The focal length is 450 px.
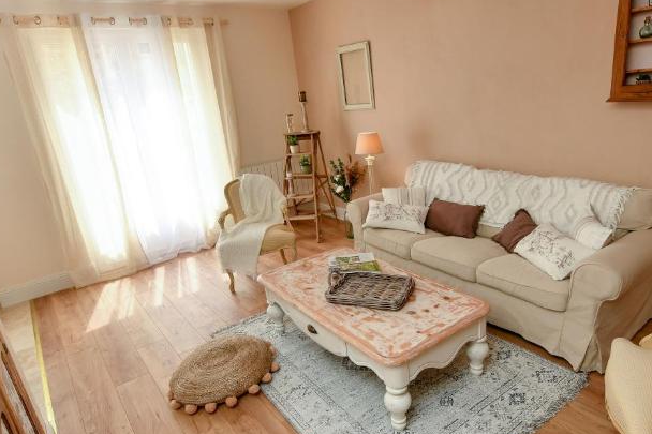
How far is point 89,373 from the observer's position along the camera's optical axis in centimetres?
287

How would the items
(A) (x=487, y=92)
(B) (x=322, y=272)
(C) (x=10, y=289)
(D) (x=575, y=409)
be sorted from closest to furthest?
(D) (x=575, y=409)
(B) (x=322, y=272)
(A) (x=487, y=92)
(C) (x=10, y=289)

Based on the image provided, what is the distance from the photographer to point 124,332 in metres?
3.33

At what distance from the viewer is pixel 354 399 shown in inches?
88.3

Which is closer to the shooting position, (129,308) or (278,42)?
(129,308)

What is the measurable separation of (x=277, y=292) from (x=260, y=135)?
2.91m

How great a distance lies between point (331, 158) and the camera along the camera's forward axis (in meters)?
5.28

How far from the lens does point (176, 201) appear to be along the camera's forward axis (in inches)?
186

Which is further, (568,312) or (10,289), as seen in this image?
(10,289)

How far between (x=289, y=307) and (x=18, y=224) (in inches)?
110

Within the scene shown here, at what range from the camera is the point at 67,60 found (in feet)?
13.3

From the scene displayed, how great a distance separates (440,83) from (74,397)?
3.37 m

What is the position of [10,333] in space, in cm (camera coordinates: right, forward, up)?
(-233, 357, -89)

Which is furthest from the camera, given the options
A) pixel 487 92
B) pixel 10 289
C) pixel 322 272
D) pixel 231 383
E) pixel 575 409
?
pixel 10 289

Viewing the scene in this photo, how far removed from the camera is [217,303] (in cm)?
359

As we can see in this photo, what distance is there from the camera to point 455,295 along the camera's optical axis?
2.32m

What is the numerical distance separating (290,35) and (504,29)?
111 inches

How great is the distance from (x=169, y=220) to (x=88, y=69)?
147 cm

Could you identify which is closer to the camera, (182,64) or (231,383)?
(231,383)

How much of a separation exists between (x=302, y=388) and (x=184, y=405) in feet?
1.99

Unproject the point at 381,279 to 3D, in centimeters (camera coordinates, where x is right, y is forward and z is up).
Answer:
(33, 253, -36)

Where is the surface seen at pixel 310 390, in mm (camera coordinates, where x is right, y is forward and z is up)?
(-72, 2372, -933)

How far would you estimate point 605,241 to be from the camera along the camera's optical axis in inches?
93.6
